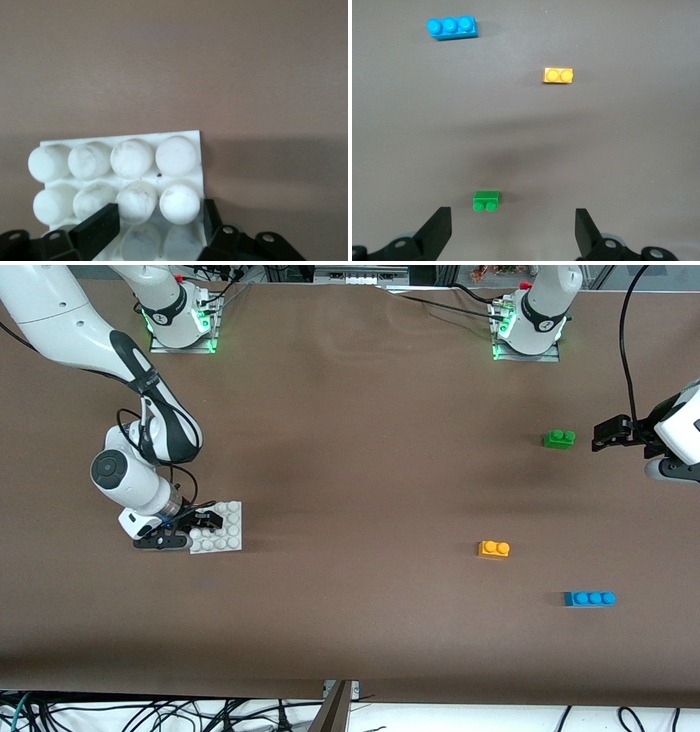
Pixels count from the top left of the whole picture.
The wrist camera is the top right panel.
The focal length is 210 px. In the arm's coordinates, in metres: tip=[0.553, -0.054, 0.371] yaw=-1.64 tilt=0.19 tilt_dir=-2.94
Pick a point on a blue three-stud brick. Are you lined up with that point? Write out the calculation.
Blue three-stud brick: pixel (452, 28)
Going straight down, the gripper lands at: (515, 117)
Offset right in the picture ≈ -0.119 m
Offset up in the picture ≈ 0.196 m
Picture right, in the arm's axes = (cos(yaw), sin(yaw)) = (cos(-1.64), sin(-1.64)) = (-0.069, -0.998)
Picture up, in the arm's axes = (-sin(yaw), cos(yaw)) = (0.998, -0.069)
Move = offset right × picture right + offset up × picture up = -0.119 × (-0.069, -0.998) + 0.196 × (0.998, -0.069) = (0.204, 0.105) m
New position = tip + move = (0.553, -0.054) + (0.204, 0.105) = (0.757, 0.051) m
Length of the move = √(0.204² + 0.105²) = 0.229 m
Lined up (within 0.02 m)? 0.229 ≥ 0.02, so no
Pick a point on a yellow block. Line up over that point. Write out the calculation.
Yellow block: pixel (558, 75)
Going straight down, the gripper lands at: (515, 117)
Offset right in the picture ≈ 0.096 m
Offset up in the picture ≈ 0.101 m
Picture right, in the arm's axes = (cos(yaw), sin(yaw)) = (cos(-1.64), sin(-1.64)) = (-0.069, -0.998)
Picture up, in the arm's axes = (-sin(yaw), cos(yaw)) = (0.998, -0.069)
Move = offset right × picture right + offset up × picture up = 0.096 × (-0.069, -0.998) + 0.101 × (0.998, -0.069) = (0.094, -0.103) m
New position = tip + move = (0.553, -0.054) + (0.094, -0.103) = (0.647, -0.157) m
Length of the move = √(0.094² + (-0.103)²) = 0.139 m
Lined up already (within 0.02 m)? 0.139 ≥ 0.02, so no
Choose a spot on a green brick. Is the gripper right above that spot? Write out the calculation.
Green brick: pixel (486, 200)
Going straight down, the gripper lands at: (515, 117)
Offset right in the picture ≈ -0.082 m
Offset up in the picture ≈ -0.209 m
Picture right, in the arm's axes = (cos(yaw), sin(yaw)) = (cos(-1.64), sin(-1.64)) = (-0.069, -0.998)
Picture up, in the arm's axes = (-sin(yaw), cos(yaw)) = (0.998, -0.069)
Move = offset right × picture right + offset up × picture up = -0.082 × (-0.069, -0.998) + (-0.209) × (0.998, -0.069) = (-0.203, 0.096) m
New position = tip + move = (0.553, -0.054) + (-0.203, 0.096) = (0.350, 0.042) m
Length of the move = √((-0.203)² + 0.096²) = 0.225 m
Lined up (within 0.02 m)? 0.225 ≥ 0.02, so no
